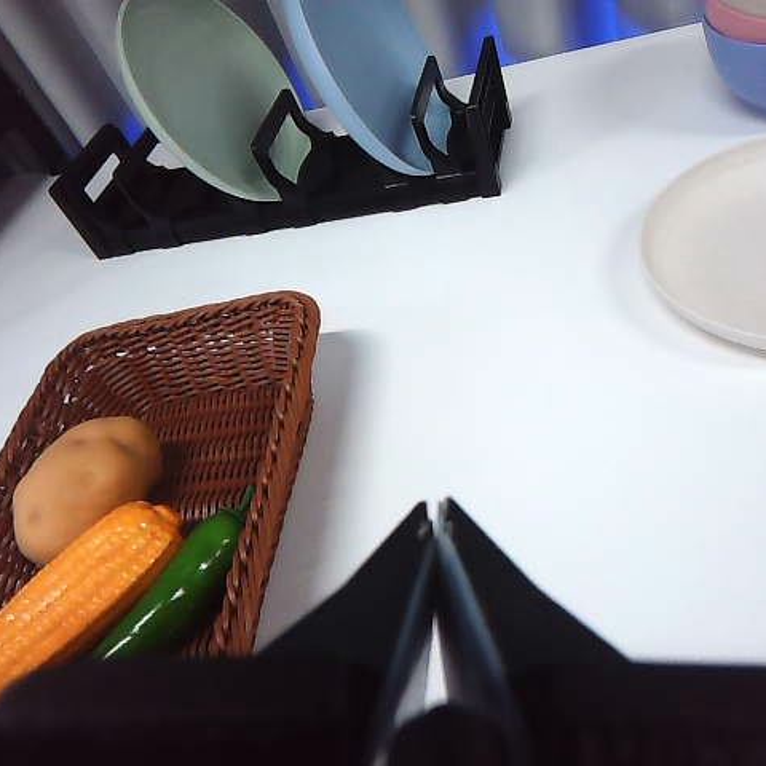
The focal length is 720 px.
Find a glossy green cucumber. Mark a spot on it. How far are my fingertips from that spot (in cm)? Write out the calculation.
Where the fingertips would meet: pixel (443, 553), depth ≈ 12.3 cm
Glossy green cucumber: pixel (177, 589), depth ≈ 35.4 cm
Forward = object depth - fingertip depth = 35.4 - 12.3 = 23.1 cm
Right of the fingertips ≈ -12.8 cm
Down from the fingertips ≈ 7.3 cm
Distance = √(forward² + right² + down²) = √(23.1² + (-12.8)² + 7.3²) = 27.4 cm
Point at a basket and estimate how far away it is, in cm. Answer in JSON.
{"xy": [251, 342], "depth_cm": 47.4}
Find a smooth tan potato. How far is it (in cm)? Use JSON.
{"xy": [86, 484], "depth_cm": 38.7}
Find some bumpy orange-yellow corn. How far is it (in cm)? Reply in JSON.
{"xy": [63, 607], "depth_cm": 35.0}
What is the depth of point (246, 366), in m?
0.483
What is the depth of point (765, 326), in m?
0.414
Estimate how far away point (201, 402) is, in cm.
48.9
